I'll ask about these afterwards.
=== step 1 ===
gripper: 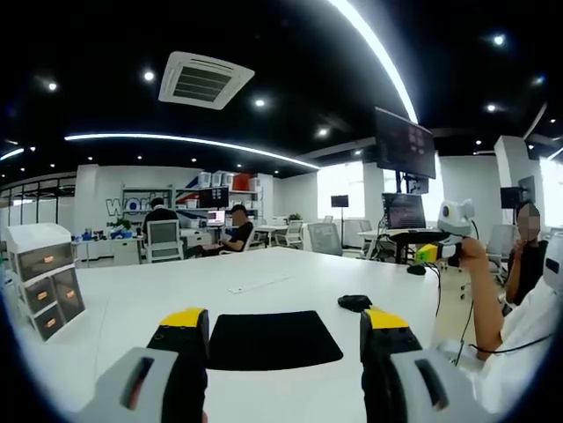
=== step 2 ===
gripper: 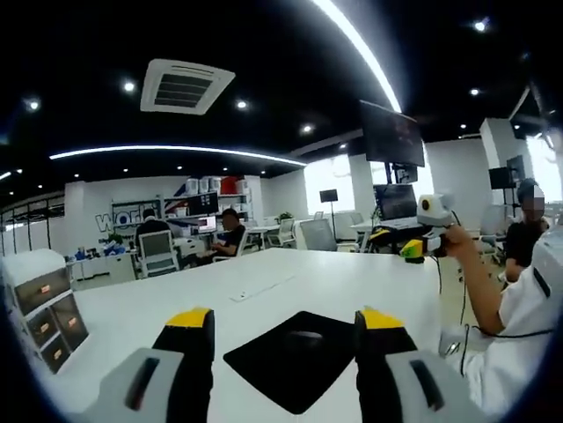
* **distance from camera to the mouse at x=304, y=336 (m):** 0.31
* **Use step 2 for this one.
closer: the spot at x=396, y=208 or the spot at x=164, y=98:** spot at x=396, y=208
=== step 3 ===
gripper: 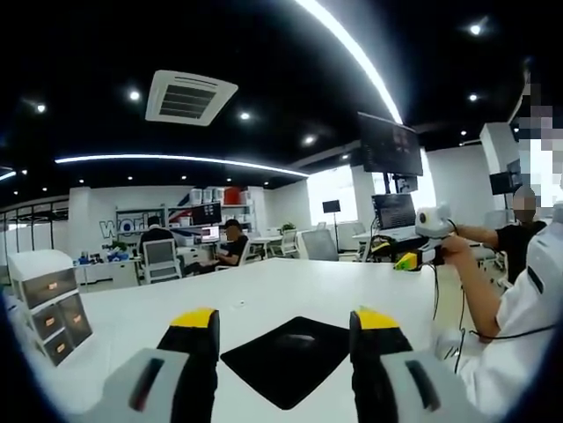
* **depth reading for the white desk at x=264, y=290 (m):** 0.74
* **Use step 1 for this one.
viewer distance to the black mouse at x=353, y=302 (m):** 0.44
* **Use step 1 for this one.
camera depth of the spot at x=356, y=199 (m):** 5.04
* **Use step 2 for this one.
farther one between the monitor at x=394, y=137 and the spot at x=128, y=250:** spot at x=128, y=250
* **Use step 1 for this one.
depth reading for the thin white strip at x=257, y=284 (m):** 0.66
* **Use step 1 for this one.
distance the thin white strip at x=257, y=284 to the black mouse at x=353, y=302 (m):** 0.36
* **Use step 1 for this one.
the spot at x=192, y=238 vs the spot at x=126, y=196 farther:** spot at x=126, y=196
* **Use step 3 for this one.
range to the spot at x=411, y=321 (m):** 0.32
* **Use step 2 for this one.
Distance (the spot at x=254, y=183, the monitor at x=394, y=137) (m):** 5.69
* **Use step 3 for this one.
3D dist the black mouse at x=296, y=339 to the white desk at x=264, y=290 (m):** 0.43
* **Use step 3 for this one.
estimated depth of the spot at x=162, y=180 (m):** 4.23
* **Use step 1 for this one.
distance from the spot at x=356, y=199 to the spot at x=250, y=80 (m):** 4.21
